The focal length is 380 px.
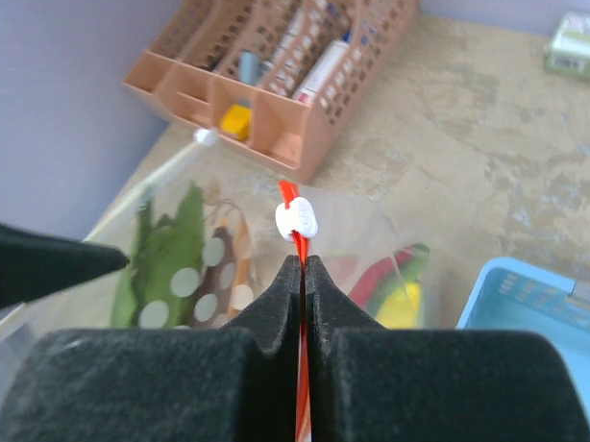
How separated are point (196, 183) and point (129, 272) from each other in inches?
3.98

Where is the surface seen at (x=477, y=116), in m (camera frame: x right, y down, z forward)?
(0.223, -0.128, 0.454)

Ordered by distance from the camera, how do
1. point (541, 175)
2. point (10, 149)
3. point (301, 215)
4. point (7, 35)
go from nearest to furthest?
point (301, 215) → point (541, 175) → point (7, 35) → point (10, 149)

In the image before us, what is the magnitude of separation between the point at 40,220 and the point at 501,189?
64.1 cm

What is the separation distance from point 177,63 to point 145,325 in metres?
0.381

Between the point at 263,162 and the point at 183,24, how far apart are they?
0.293m

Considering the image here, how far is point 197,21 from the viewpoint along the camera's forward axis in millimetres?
630

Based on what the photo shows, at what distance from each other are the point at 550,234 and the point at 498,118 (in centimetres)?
15.4

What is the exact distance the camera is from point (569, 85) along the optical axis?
0.428m

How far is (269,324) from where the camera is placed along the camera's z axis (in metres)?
0.081

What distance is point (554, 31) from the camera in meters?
0.453

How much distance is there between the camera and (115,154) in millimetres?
632

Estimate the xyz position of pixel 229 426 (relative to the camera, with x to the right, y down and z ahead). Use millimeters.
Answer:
(-6, 17, 32)

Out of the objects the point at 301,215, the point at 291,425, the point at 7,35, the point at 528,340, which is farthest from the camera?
the point at 7,35

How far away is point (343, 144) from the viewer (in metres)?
0.505

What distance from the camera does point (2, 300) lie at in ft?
0.621

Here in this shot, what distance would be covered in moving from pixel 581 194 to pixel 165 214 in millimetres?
419

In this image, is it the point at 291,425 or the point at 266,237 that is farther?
the point at 266,237

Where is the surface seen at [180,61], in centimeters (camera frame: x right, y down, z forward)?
(-16.6, -23.2, 55.0)

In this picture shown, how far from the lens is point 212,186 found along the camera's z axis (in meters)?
0.382

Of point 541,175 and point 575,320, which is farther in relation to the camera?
point 541,175

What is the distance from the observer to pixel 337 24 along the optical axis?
1.766 feet

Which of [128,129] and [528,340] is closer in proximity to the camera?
[528,340]
